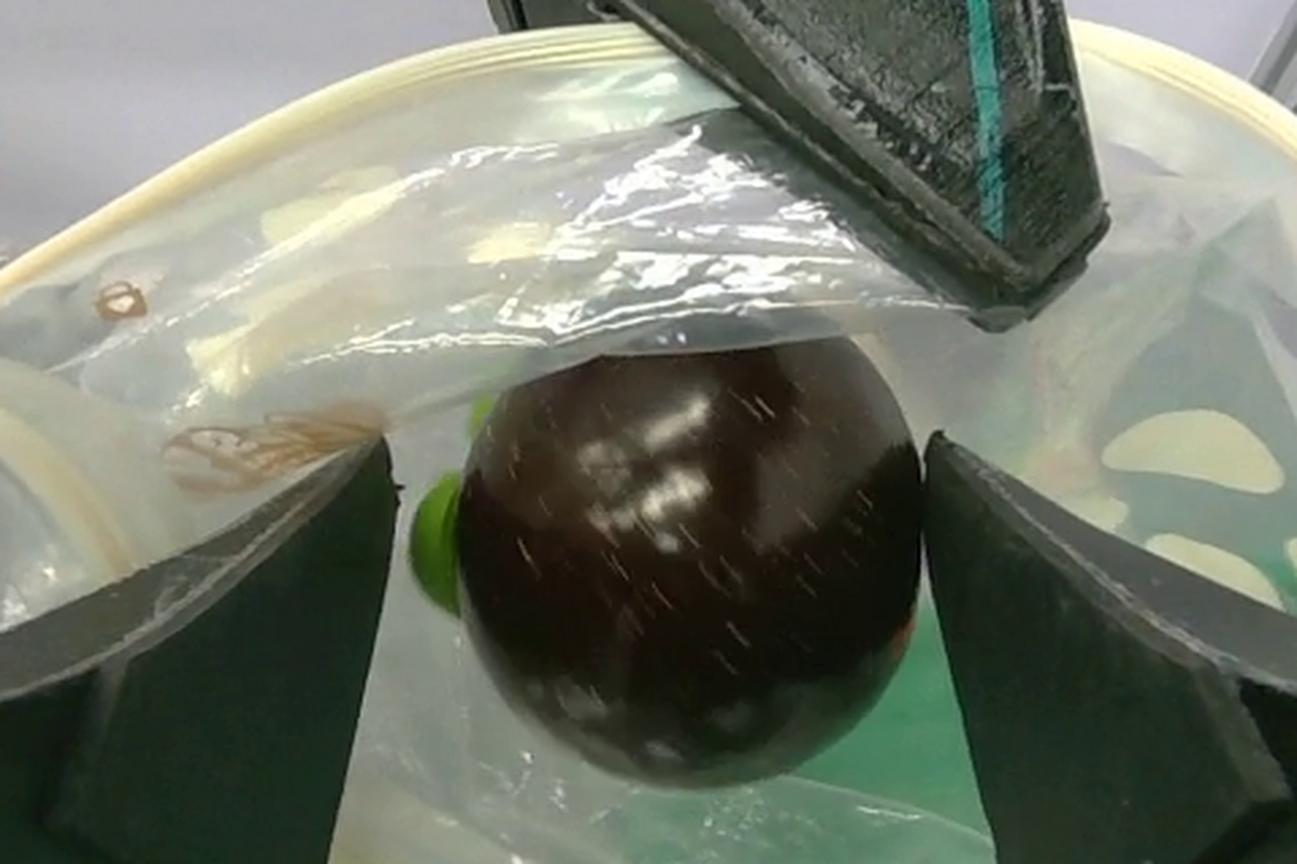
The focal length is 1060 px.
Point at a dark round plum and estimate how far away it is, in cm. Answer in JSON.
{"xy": [691, 529], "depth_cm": 11.8}
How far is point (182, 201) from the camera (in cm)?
11.6
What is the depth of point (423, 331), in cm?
11.7
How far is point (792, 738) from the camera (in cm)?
12.7
